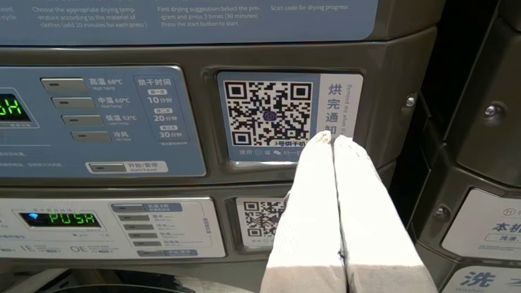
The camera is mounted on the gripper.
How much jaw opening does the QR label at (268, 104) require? My estimate is 6.0 centimetres.
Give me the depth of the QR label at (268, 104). I'd estimate 26.4 centimetres.
